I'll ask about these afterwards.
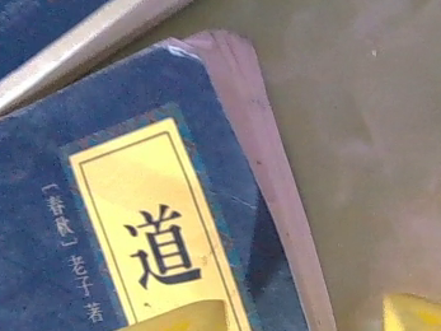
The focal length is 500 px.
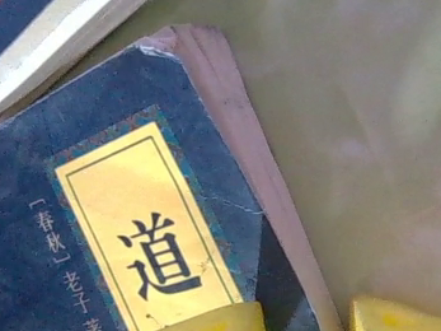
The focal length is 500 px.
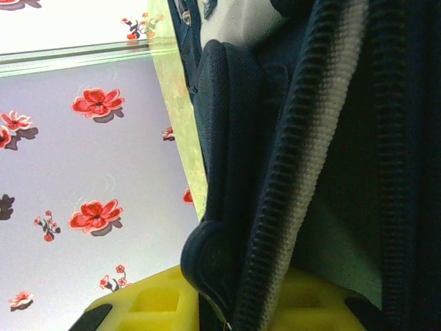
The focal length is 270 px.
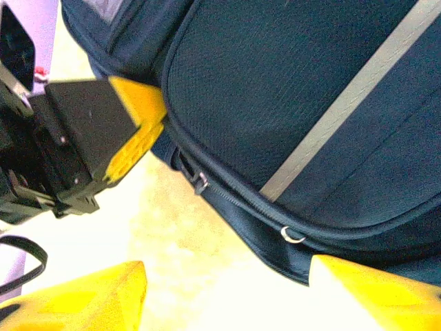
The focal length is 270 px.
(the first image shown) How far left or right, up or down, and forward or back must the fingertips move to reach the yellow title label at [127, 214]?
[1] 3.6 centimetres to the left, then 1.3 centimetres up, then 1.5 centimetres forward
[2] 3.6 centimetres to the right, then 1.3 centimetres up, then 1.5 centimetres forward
[1]
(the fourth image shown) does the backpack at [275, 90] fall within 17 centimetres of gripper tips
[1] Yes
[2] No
[1]
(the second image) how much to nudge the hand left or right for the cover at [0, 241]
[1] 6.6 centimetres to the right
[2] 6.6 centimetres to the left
[2]
